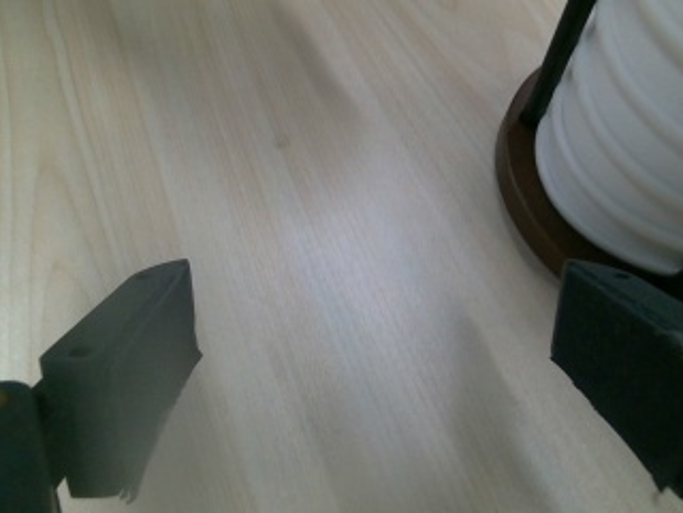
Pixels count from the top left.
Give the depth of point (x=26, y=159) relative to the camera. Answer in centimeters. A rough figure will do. About 16 centimeters.
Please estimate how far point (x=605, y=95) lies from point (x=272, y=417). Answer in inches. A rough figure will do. About 5 inches.
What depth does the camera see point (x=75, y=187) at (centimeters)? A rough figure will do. About 15 centimeters.
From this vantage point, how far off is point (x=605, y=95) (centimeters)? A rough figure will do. About 11 centimeters.
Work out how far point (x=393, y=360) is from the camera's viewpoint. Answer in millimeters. About 130 millimeters.
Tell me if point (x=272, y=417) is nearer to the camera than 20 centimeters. Yes.
